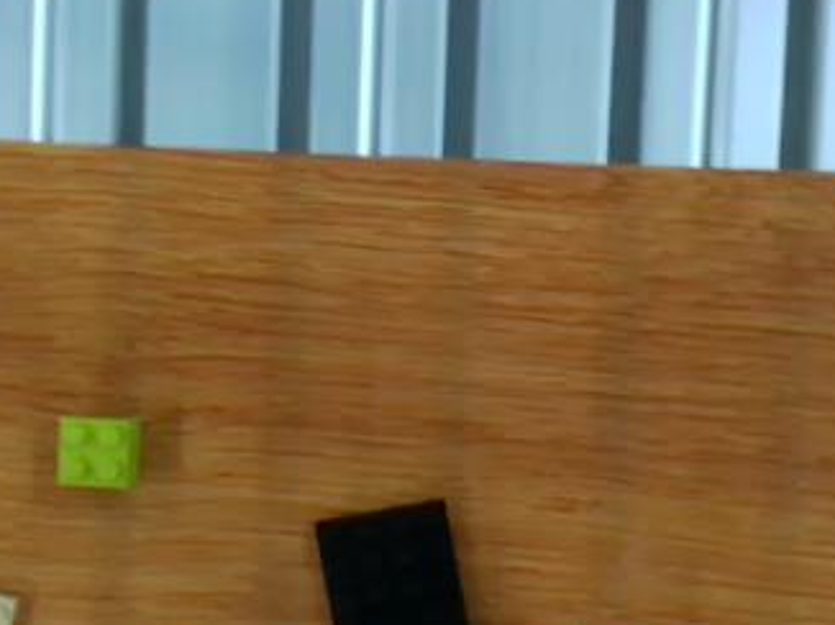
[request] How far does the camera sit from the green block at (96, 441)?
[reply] 27.2 centimetres
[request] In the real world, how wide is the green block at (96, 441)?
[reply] 1.8 centimetres
